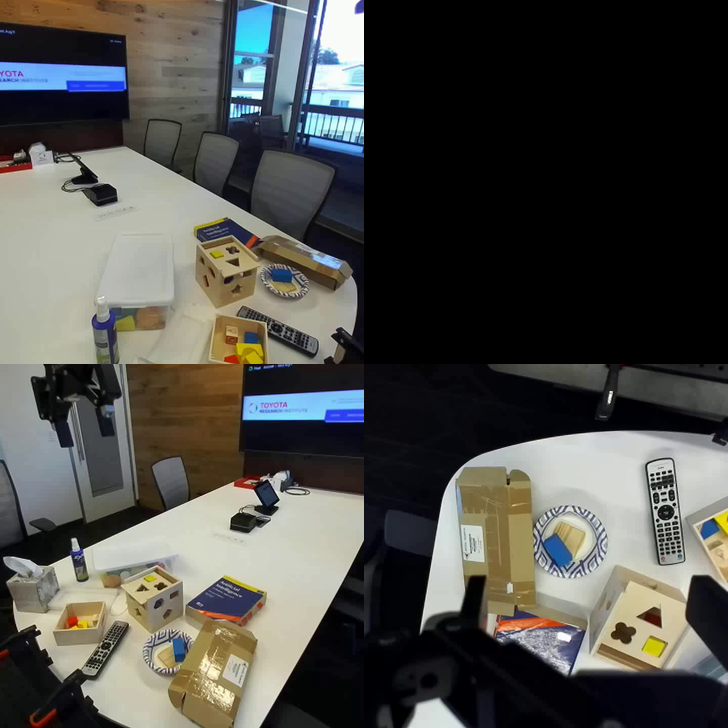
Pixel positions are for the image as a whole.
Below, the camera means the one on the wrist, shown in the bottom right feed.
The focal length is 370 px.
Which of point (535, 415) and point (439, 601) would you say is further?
point (535, 415)

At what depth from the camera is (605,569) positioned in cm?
78.1

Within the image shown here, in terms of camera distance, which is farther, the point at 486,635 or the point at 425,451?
the point at 425,451

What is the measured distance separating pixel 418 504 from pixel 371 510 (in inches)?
9.60

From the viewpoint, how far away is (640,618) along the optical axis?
2.191ft

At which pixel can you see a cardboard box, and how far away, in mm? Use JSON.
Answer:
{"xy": [498, 536], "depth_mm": 714}

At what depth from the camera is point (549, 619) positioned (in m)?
0.782

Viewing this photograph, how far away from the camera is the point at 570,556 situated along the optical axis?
75.4 centimetres

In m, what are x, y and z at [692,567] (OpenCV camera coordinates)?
(0.289, 0.043, 0.760)

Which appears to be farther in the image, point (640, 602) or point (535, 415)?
point (535, 415)

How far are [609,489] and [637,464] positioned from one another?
68 millimetres

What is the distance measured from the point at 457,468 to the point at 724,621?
5.088 ft

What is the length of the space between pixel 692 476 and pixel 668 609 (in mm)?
252

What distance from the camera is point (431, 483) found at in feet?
5.278

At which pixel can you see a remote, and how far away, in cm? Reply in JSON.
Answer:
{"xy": [666, 511], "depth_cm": 72.0}

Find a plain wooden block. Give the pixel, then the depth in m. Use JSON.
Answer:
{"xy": [570, 537], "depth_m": 0.760}

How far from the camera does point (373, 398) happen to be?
1.541m

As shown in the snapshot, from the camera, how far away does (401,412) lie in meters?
1.544

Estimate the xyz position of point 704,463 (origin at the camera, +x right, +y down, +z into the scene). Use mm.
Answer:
(289, -152, 706)

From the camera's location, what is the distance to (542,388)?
4.791 ft
